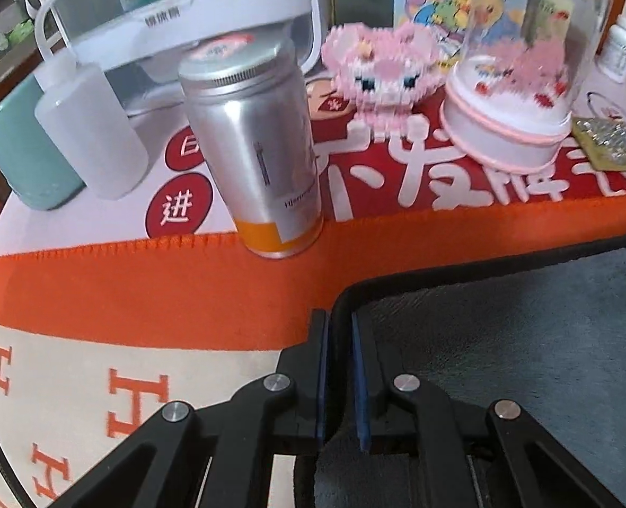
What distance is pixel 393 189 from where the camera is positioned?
20.5 centimetres

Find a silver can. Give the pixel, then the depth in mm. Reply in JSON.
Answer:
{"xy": [255, 149], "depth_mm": 126}

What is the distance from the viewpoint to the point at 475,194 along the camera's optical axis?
19.5cm

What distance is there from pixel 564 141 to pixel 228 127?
0.903 feet

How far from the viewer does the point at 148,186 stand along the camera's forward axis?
0.236 metres

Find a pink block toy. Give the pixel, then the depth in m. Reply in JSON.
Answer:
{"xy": [382, 70], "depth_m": 0.179}

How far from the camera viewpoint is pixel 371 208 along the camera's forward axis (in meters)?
0.200

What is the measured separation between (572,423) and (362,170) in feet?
0.661

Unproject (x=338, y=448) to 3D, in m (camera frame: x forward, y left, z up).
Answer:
(0.118, -0.009, -0.081)

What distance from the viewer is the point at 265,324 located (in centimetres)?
17.0

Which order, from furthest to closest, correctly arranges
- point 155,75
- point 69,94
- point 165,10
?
1. point 155,75
2. point 165,10
3. point 69,94

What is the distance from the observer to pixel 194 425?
0.067m

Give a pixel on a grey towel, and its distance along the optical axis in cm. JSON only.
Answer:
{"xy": [573, 329], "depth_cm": 12.7}

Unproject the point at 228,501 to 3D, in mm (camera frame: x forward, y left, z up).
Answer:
(44, 16, -44)

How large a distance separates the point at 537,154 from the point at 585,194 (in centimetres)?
5.9

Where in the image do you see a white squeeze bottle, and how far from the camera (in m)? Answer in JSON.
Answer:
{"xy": [91, 128], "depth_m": 0.184}

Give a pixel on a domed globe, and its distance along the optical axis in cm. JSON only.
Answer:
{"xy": [520, 59], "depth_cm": 15.8}

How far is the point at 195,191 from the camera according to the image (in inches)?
8.86

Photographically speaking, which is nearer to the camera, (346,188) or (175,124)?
(346,188)

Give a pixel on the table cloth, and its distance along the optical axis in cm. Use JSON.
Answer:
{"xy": [133, 292], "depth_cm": 18.9}

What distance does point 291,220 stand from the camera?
6.51 inches

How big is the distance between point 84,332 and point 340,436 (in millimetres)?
177

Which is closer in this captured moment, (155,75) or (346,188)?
(346,188)
